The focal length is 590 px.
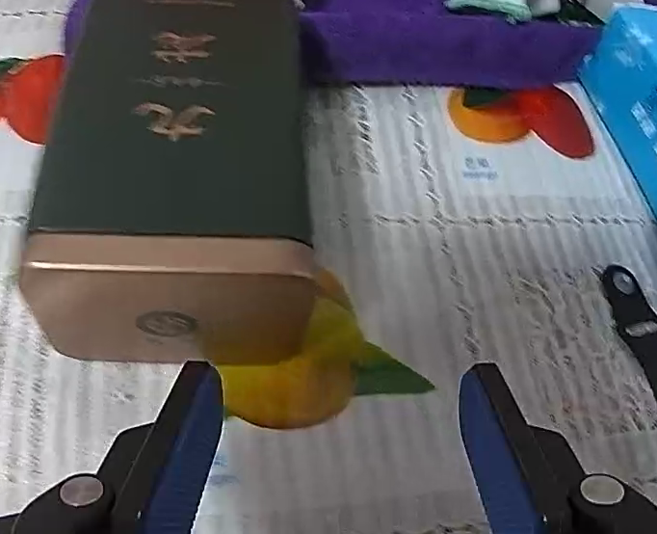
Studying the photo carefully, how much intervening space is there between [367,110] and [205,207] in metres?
0.135

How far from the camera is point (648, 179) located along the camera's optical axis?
261 mm

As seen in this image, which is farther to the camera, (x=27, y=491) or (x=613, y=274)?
(x=613, y=274)

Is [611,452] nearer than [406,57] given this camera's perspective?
Yes

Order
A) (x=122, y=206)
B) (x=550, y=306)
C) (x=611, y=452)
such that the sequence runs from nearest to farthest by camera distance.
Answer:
(x=122, y=206)
(x=611, y=452)
(x=550, y=306)

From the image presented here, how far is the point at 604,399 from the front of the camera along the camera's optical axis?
0.209m

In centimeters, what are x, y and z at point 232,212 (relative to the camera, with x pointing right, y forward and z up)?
(-2.4, 14.8, 1.4)

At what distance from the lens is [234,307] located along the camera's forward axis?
15.7cm

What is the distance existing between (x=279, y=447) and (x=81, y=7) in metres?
0.193

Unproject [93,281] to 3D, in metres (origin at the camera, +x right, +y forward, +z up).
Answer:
(-0.058, 0.140, -0.004)

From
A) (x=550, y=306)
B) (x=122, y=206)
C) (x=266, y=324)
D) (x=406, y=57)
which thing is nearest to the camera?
(x=122, y=206)

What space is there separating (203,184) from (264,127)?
1.06 inches

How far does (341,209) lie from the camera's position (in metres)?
0.233

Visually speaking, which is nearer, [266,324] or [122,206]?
[122,206]

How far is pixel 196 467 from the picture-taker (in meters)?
0.102

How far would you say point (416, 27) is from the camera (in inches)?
9.59

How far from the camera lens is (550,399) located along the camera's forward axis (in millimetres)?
206

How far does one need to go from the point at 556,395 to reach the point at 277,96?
14.6 cm

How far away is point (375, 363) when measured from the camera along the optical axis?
203 millimetres

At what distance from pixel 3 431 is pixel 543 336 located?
0.646 ft

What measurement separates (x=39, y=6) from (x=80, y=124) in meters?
0.163

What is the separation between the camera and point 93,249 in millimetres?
137

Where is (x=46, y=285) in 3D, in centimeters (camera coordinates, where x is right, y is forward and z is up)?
(-7.2, 13.9, -0.6)
